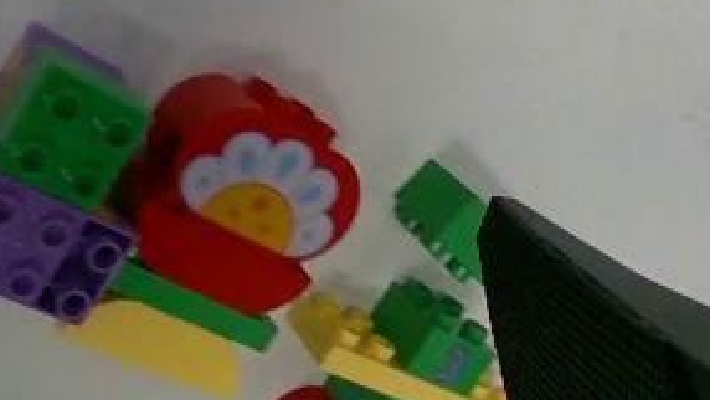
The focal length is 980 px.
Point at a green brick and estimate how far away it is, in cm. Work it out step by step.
Location: (68, 130)
Endpoints: (8, 98), (124, 165)
Size in the image = √((124 − 8)² + (165 − 98)²) = 134 px
True size ≈ 3.5 cm
Distance from the camera = focal length × true size / size in the image = 980 × 3.5 / 134 = 25.6 cm
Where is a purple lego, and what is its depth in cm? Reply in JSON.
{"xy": [6, 237], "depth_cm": 25.3}
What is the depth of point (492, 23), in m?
0.328
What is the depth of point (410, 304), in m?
0.340
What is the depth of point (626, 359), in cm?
9.4
